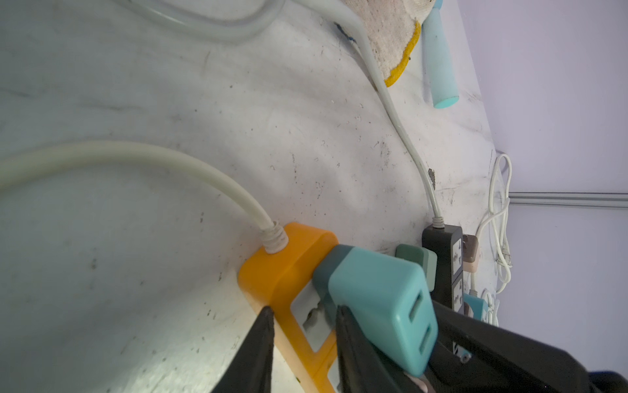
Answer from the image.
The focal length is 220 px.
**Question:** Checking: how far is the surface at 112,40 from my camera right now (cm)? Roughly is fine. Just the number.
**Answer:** 8

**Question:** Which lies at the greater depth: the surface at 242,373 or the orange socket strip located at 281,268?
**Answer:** orange socket strip located at 281,268

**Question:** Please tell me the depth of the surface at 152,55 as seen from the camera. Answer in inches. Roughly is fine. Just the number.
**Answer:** 4

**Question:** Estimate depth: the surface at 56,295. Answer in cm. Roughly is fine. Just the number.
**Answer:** 7

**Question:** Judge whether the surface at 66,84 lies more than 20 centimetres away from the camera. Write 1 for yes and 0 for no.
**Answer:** 0

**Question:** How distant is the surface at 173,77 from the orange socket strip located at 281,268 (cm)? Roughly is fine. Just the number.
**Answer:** 9

